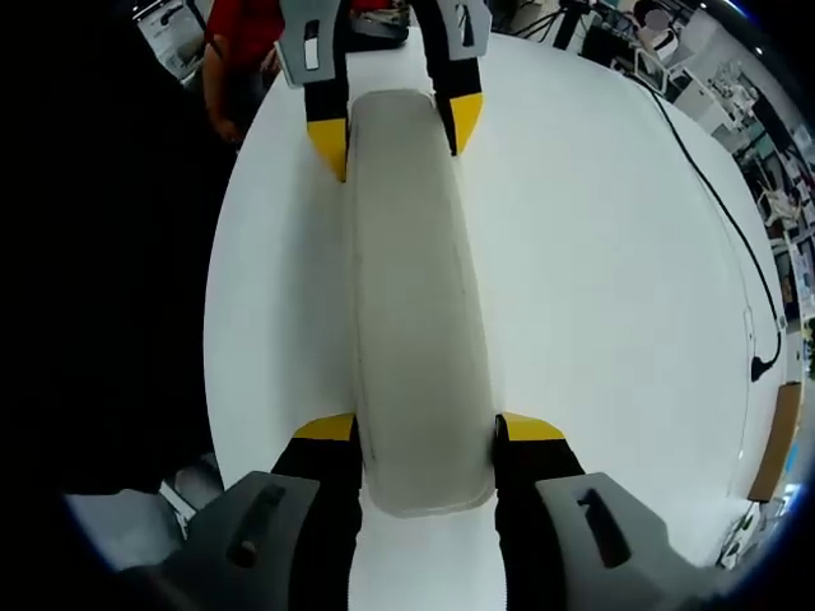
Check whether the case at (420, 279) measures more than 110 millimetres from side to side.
Nope.
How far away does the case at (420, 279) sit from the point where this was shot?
Around 10.8 centimetres.
